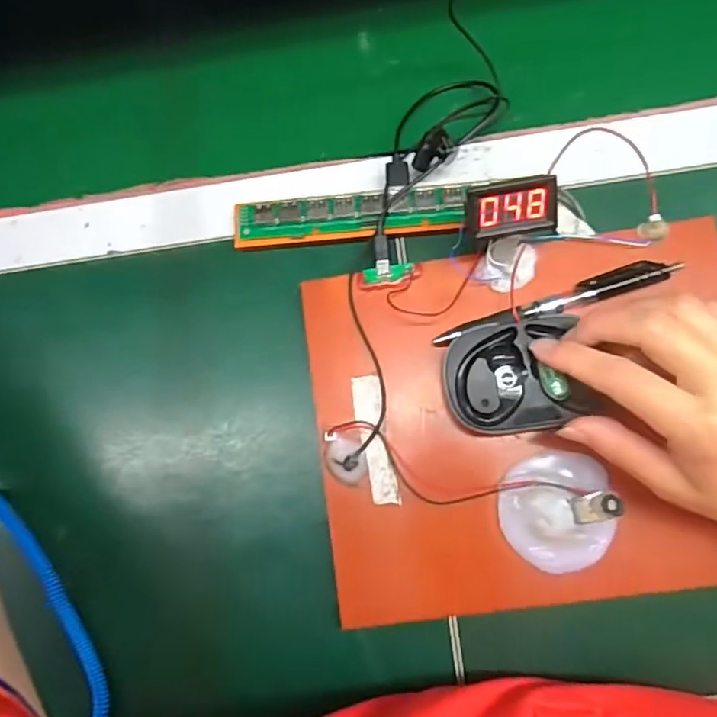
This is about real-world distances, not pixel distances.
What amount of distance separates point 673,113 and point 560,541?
27.8 centimetres

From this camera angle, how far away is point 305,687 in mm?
341

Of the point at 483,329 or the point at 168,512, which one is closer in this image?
the point at 483,329

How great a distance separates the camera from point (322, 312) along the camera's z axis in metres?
0.351

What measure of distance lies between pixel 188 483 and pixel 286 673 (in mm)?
124

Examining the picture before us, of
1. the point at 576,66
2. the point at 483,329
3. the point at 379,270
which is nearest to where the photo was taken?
the point at 483,329

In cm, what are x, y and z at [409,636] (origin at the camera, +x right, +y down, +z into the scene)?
(2.9, 15.8, 33.7)

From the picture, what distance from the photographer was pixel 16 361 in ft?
1.226

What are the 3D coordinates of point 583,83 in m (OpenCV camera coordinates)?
(0.217, -0.268, 0.533)

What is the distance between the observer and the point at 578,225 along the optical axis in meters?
0.347

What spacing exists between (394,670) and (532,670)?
78mm

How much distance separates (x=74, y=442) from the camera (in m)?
0.371

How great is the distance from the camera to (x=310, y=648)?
34.3 cm

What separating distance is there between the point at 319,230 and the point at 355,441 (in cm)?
13.5

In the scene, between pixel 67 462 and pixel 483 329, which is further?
pixel 67 462

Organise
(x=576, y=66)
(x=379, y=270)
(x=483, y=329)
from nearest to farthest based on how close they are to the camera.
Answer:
(x=483, y=329), (x=379, y=270), (x=576, y=66)

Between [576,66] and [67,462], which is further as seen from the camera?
[576,66]

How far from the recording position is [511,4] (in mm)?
491

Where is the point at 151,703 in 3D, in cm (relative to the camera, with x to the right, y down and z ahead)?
(-11.8, 19.5, 33.9)

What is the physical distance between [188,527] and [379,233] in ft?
0.707

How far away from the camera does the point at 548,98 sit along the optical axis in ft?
1.779

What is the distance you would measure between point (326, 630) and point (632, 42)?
0.552 meters

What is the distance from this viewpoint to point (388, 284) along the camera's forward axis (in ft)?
1.142
